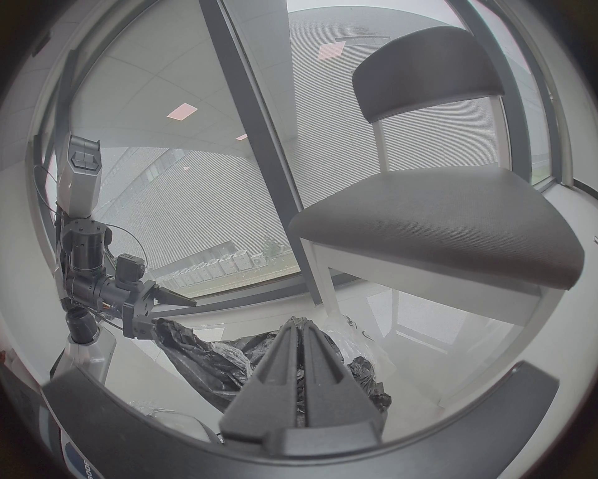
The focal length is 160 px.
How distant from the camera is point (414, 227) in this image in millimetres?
130

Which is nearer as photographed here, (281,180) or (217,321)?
(281,180)

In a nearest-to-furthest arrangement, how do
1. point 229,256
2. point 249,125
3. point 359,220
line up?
1. point 359,220
2. point 249,125
3. point 229,256

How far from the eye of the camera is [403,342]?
0.370m

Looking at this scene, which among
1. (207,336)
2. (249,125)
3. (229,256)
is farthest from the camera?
(229,256)

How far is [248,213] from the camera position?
2.398ft

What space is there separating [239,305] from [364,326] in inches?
23.85

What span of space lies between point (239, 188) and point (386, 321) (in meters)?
0.784

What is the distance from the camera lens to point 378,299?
543 millimetres

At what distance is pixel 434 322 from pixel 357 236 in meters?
0.492

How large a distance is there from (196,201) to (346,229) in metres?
0.813

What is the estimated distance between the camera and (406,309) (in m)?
0.460

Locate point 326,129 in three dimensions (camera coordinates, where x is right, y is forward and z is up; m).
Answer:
(0.131, 0.619, 0.481)

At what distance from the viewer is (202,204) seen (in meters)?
0.735

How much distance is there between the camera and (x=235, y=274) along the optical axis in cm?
89.9

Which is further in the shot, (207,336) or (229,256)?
(229,256)

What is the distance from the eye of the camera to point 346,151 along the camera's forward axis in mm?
641

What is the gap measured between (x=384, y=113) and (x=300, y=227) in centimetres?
38.4

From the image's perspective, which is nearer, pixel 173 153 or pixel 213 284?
pixel 173 153

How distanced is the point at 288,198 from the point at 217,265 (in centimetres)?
65.2

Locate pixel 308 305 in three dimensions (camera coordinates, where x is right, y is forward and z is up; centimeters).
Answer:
(5.2, 67.7, -29.5)

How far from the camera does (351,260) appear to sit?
23.4 centimetres

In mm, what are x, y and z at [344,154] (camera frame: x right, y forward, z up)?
(212, 645, 374)
